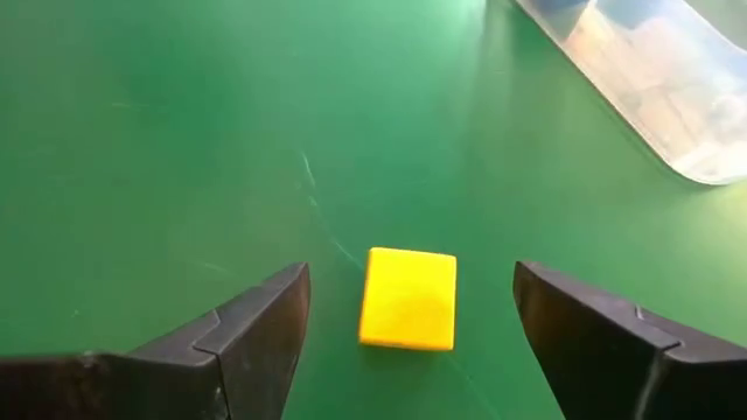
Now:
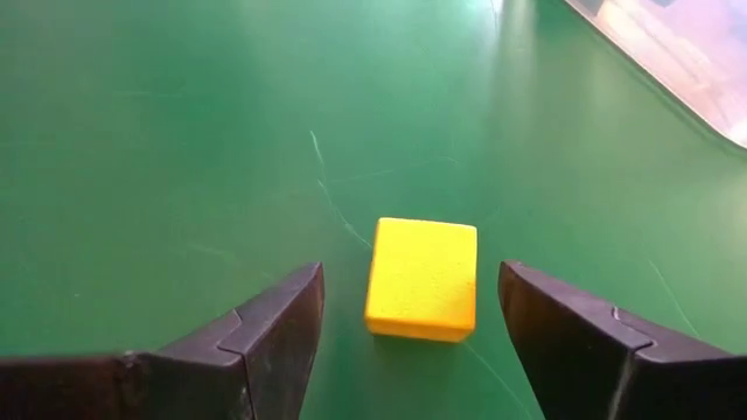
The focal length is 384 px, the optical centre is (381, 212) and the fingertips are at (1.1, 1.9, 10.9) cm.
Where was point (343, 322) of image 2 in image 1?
[333, 340]
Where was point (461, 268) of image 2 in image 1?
[442, 295]
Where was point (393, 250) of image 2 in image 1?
[383, 278]
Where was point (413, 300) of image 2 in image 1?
[401, 324]
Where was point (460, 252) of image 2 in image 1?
[441, 280]
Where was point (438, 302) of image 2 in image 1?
[422, 325]
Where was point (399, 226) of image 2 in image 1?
[389, 256]
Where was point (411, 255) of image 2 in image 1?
[399, 283]
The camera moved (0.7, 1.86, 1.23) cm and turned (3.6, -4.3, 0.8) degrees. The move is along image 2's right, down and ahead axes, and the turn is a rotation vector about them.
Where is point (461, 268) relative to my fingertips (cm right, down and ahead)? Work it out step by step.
Match in image 1: (442, 295)
Lens distortion: small
With the camera's turn undone = (442, 295) rotated by (-3.6, 4.3, -0.8) degrees = (475, 321)
Disparity in y = 321 - 268 = 53 px
Pixels from centre = 321 - 212 = 109 px
Depth = (focal length * move down - pixels from centre * move ahead) / disparity = (384 * 1.86 - 109 * 1.23) / 53 = (714.24 - 134.07) / 53 = 580.17 / 53 = 10.9 cm
Right of the camera = (x - centre x) * depth / focal length = (461 - 381) * 10.9 / 384 = 2.3 cm
Down from the camera = (y - centre y) * depth / focal length = (268 - 212) * 10.9 / 384 = 1.6 cm
From the fingertips = (right, down, depth) - fingertips = (2.3, 1.6, 10.9) - (1.1, 1.9, 10.9) = (1.2, -0.3, 0.0) cm
Between the fingers? yes
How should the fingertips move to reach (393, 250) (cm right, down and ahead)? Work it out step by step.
Match in image 1: (383, 278)
Lens distortion: small
With the camera's turn undone = (383, 278) rotated by (-3.6, 4.3, -0.8) degrees = (413, 303)
Disparity in y = 303 - 250 = 53 px
Pixels from centre = 303 - 212 = 91 px
Depth = (focal length * move down - pixels from centre * move ahead) / disparity = (384 * 1.86 - 91 * 1.23) / 53 = (714.24 - 111.93) / 53 = 602.31 / 53 = 11.4 cm
Right of the camera = (x - centre x) * depth / focal length = (393 - 381) * 11.4 / 384 = 0.4 cm
Down from the camera = (y - centre y) * depth / focal length = (250 - 212) * 11.4 / 384 = 1.1 cm
From the fingertips = (right, down, depth) - fingertips = (0.4, 1.1, 11.4) - (1.1, 1.9, 10.9) = (-0.7, -0.8, 0.5) cm
Between the fingers? maybe
